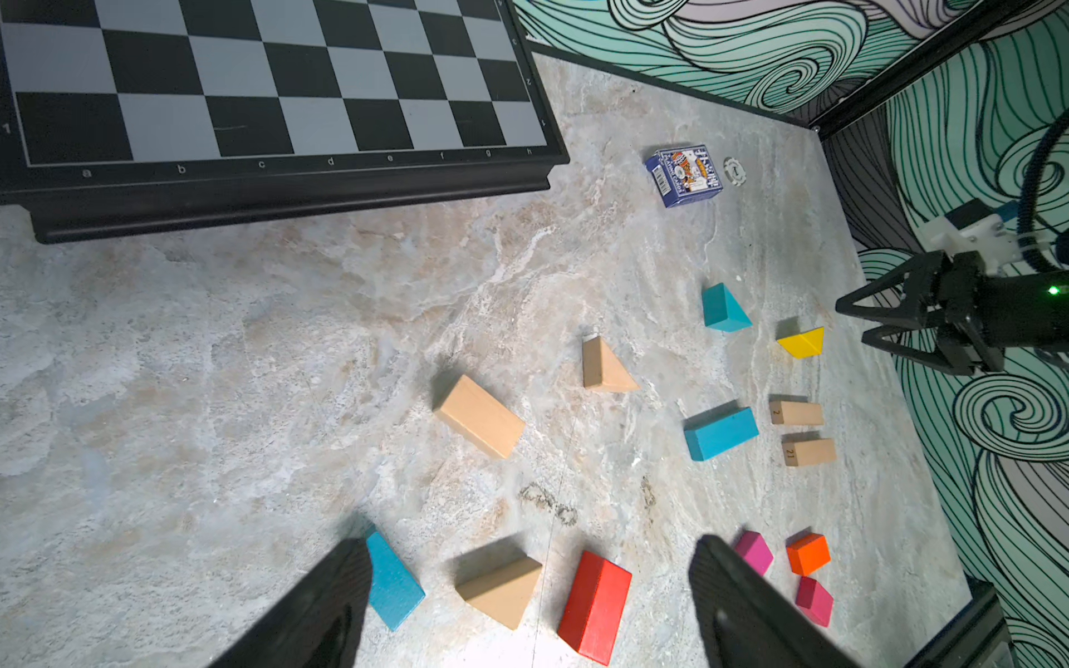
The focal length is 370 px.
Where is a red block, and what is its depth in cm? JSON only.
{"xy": [588, 627], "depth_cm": 26.3}
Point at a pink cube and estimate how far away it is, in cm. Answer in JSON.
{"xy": [751, 546], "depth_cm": 35.8}
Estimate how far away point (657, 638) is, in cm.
31.3
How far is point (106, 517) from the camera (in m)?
0.20
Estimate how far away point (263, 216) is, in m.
0.26
